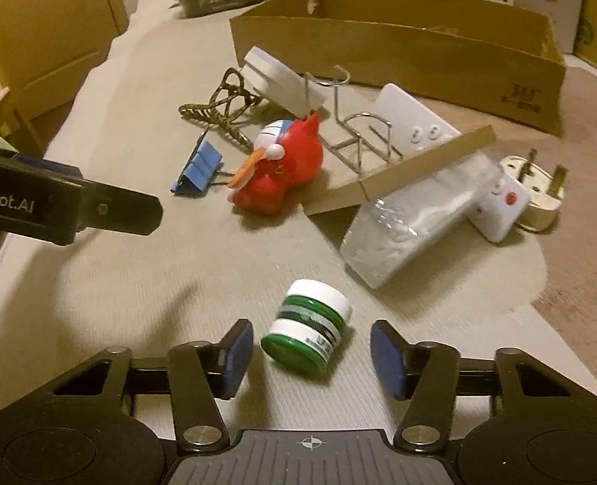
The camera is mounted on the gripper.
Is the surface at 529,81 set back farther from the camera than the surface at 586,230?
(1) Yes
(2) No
(1)
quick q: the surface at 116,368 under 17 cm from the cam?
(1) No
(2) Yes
(2)
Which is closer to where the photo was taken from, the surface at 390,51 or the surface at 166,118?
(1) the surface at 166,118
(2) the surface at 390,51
(2)
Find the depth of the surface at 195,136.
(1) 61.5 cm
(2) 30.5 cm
(2)
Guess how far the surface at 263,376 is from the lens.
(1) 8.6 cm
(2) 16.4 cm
(2)
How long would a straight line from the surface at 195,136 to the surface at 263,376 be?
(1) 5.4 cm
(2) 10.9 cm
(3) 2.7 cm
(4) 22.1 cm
(4)
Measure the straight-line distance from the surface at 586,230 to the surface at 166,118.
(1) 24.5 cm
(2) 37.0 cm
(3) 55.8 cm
(2)
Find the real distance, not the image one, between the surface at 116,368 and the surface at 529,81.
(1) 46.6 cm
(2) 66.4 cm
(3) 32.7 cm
(3)
